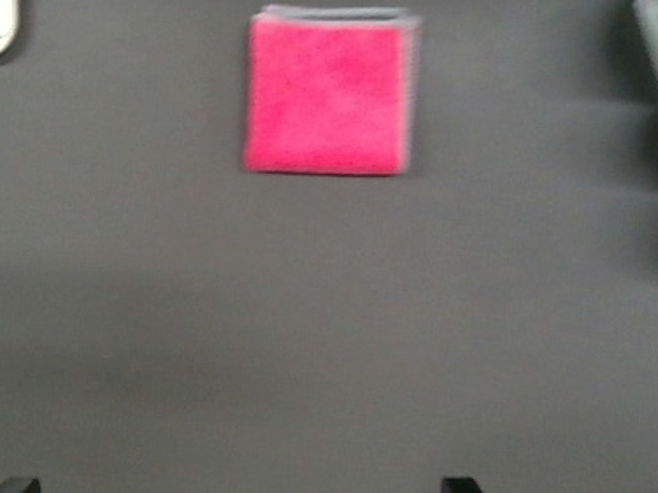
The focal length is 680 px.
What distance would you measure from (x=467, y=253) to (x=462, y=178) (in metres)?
0.060

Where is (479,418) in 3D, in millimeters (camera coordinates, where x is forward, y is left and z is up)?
(575, -125, -144)

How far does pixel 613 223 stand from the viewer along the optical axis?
547 millimetres

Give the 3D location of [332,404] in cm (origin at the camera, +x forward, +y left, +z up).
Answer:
(57.3, -0.2, -13.3)

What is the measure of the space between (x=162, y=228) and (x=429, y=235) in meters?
0.215

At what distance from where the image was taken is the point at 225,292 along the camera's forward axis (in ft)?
1.822

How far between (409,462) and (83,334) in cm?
29.9

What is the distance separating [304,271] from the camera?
1.814 ft

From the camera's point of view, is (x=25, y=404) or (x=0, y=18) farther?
(x=25, y=404)

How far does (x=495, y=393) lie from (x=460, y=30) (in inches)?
11.45

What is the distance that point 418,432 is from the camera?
0.577 metres

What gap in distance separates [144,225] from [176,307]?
0.073 metres

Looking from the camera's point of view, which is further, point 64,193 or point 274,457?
point 274,457

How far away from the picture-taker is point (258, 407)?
573mm

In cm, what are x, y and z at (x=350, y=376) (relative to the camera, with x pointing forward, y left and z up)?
(56.8, -1.7, -10.9)

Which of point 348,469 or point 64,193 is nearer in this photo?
point 64,193

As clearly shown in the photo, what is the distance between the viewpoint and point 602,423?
0.576 m

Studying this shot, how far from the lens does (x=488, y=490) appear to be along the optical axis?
58.7 cm

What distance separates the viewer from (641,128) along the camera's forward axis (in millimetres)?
535

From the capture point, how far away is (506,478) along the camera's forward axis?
0.585 metres

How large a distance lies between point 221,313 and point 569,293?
0.920 ft
